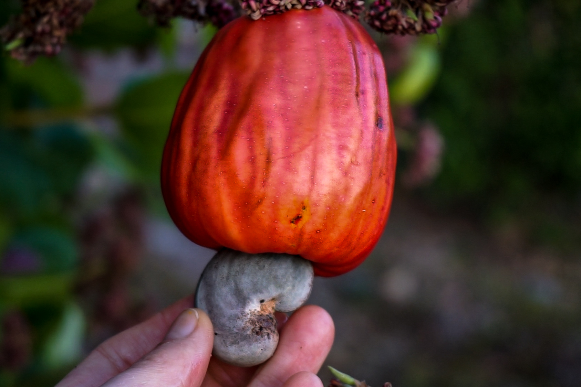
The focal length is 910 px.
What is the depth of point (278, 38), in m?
0.231
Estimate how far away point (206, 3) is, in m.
0.248
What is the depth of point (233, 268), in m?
0.243
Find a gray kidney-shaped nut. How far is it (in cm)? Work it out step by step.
Position in the image: (251, 301)
Opposite edges: (215, 354), (280, 254)
Size in pixels = √((280 − 215)² + (354 − 254)²) = 119 px
Physical size ≈ 3.2 cm
Depth = focal length × physical size ÷ size in pixels = 910 × 3.2 ÷ 119 = 24.5 cm
